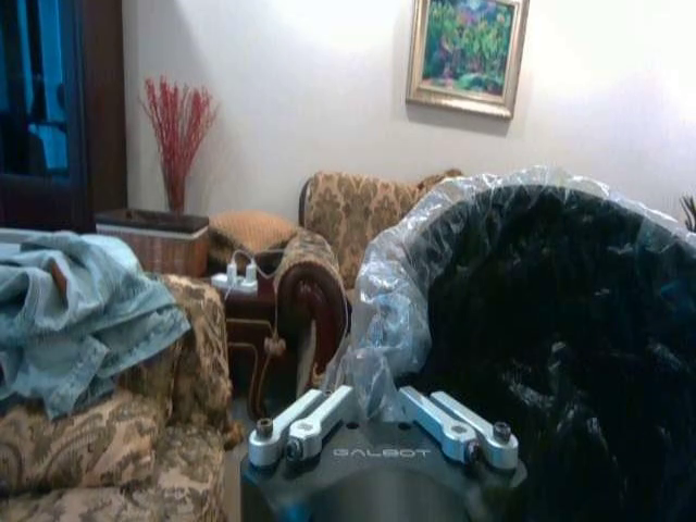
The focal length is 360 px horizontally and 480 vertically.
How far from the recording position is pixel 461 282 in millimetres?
215

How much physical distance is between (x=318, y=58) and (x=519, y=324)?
235.1cm

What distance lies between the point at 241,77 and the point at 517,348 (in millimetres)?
2380

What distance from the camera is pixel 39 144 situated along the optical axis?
183.0 centimetres

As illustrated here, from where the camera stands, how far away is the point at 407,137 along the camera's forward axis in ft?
8.15

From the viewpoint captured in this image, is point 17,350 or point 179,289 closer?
point 17,350

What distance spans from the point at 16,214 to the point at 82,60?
69.8 cm

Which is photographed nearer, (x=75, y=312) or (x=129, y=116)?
(x=75, y=312)

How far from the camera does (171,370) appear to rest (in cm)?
94.7

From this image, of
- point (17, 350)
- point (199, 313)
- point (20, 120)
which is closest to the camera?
point (17, 350)

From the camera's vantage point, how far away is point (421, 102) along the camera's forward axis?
8.007ft

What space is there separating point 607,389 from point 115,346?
38.74 inches

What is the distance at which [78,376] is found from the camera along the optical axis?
782mm

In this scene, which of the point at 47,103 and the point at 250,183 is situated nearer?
the point at 47,103

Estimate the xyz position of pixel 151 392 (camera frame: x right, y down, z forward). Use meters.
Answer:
(-0.517, 0.250, 0.900)

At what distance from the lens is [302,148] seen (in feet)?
7.85

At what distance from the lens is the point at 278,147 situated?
2.37 metres

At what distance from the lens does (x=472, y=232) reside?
21.2cm

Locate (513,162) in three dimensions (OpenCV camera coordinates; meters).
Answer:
(1.170, -0.546, 2.546)

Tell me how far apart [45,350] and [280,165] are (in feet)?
5.74

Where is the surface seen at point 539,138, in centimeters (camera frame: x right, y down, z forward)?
(140.1, -69.6, 262.0)

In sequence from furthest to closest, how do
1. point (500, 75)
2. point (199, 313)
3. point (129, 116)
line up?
point (500, 75)
point (129, 116)
point (199, 313)

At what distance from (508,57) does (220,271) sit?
2.22 meters
